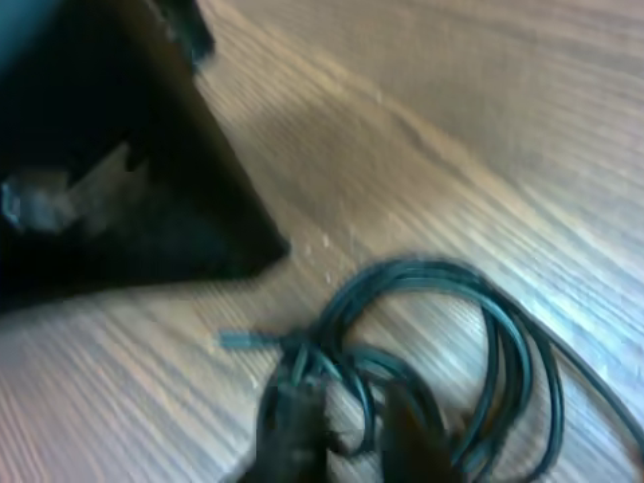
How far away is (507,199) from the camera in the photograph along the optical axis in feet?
0.666

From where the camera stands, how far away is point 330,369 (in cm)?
20.7

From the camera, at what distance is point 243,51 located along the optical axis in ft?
0.990

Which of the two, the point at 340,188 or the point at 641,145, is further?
the point at 340,188

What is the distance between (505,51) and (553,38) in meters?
0.025

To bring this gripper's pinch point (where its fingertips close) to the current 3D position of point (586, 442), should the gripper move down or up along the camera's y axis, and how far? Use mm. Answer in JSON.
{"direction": "down", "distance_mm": 45}

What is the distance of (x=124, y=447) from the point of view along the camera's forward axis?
0.796 feet

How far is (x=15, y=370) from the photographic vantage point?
290 millimetres

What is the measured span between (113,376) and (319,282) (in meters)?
0.135

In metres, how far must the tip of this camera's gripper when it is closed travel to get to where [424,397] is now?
0.109

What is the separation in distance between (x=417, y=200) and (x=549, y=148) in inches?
2.69

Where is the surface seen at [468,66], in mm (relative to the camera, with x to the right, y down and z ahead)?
(81, -97, 233)

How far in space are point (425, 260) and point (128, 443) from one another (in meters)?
0.186

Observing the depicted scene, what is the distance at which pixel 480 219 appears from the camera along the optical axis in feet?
0.673

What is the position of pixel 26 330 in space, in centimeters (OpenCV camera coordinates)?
(-19.0, 5.8, 29.7)

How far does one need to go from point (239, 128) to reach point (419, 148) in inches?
4.66

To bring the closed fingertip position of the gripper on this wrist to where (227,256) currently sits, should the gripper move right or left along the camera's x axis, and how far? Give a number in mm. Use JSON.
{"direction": "left", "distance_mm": 29}

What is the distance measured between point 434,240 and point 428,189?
2.8 cm

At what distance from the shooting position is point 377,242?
0.729 ft

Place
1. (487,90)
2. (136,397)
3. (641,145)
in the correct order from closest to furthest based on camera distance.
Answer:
(641,145), (487,90), (136,397)

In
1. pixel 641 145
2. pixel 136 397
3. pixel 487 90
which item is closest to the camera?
pixel 641 145

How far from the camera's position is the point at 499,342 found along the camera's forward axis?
0.607ft

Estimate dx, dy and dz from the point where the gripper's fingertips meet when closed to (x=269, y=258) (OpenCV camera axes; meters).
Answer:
(-0.020, -0.030, 0.009)

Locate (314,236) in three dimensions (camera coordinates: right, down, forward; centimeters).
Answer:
(-0.3, -0.3, 23.7)

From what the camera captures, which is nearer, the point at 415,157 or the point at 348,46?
the point at 415,157

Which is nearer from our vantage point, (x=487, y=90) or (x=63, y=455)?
(x=487, y=90)

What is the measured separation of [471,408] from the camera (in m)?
0.182
